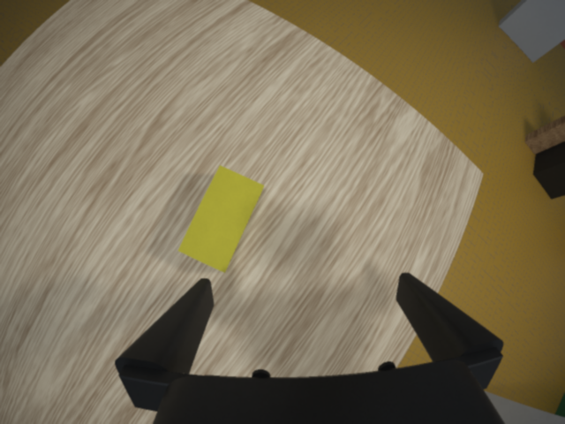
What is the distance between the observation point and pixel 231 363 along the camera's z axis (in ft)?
0.630

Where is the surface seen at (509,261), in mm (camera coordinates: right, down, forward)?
(1248, 274, 1253)

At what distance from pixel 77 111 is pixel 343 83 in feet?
0.812

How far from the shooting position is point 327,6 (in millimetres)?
1355

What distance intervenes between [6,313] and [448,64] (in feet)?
6.719

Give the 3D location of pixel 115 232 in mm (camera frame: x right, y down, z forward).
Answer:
(-125, 16, 195)

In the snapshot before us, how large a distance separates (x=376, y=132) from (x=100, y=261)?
255 millimetres

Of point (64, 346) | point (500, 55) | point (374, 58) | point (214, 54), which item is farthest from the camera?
point (500, 55)

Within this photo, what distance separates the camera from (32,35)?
20.8 cm

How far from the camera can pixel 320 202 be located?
0.744 ft

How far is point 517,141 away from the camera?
145.1cm

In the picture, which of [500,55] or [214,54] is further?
[500,55]

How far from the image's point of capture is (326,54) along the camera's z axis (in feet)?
0.848

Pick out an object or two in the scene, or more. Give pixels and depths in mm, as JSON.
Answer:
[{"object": "block", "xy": [221, 218], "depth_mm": 190}]

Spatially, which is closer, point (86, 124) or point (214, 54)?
point (86, 124)

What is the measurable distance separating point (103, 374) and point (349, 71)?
1.123 ft

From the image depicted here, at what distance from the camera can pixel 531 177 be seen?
141.8 cm

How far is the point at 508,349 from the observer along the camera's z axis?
1.159 metres
